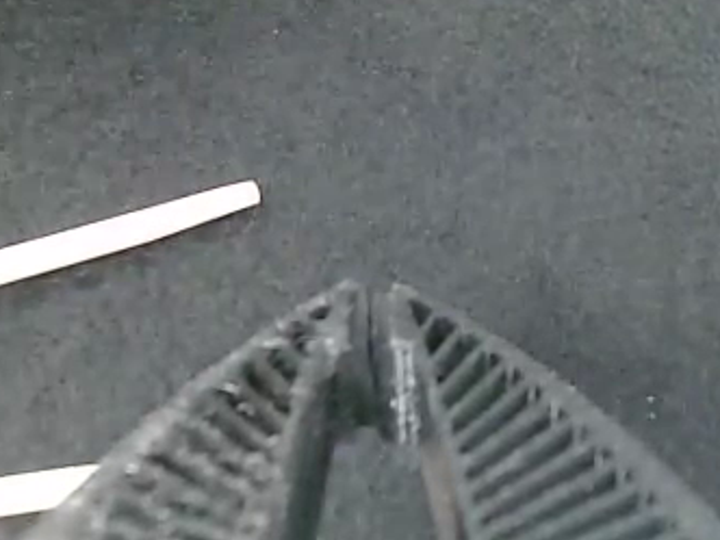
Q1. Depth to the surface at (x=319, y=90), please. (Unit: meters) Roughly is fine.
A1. 0.19 m, roughly.

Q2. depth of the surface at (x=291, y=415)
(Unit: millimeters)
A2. The depth is 109 mm.

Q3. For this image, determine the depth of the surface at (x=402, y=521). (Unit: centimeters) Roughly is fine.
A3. 17 cm.

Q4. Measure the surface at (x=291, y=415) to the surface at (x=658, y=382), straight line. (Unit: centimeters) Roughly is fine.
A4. Roughly 10 cm.

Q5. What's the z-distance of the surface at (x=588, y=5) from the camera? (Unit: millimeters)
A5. About 209 mm from the camera.

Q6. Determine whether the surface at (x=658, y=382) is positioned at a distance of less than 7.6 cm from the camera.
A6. No.

